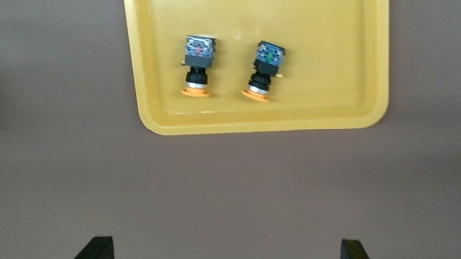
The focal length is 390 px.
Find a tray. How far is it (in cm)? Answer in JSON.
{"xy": [353, 16], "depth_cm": 50.4}
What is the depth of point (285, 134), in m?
0.545
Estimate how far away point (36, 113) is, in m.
0.572
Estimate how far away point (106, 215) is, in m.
0.599
